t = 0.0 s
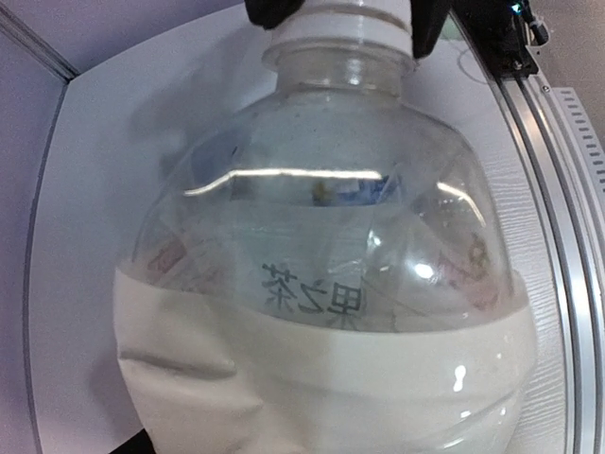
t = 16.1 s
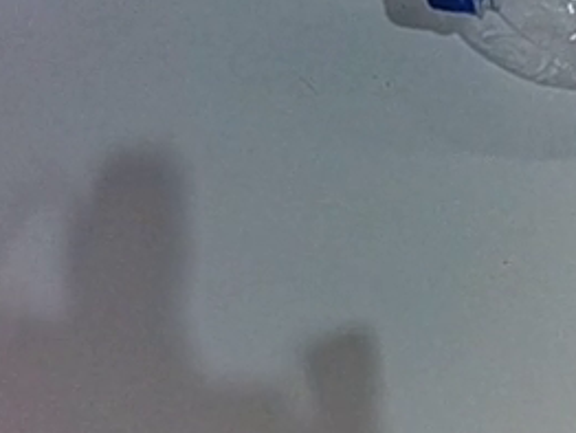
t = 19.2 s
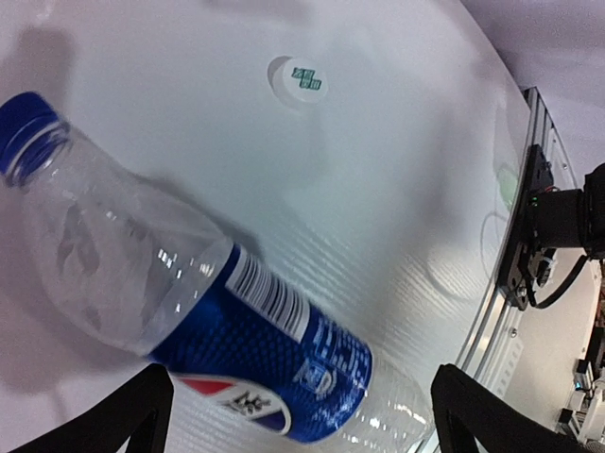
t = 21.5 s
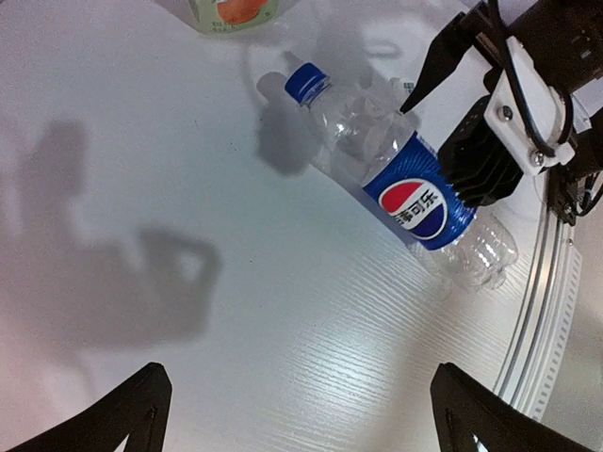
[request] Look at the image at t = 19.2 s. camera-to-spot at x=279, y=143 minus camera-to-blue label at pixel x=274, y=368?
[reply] The spot at x=279, y=143 sits 2.8 in further back.
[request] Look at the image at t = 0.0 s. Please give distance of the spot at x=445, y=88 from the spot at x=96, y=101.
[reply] Straight line: 21.3 in.
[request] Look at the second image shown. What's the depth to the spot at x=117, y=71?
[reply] Looks like 13.7 in.
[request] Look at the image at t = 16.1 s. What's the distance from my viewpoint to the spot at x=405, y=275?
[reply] Looks like 11.1 in.
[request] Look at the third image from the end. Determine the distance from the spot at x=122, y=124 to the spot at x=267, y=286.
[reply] Approximately 4.2 in.
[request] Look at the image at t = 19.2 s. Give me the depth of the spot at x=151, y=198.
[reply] Roughly 5.3 in.
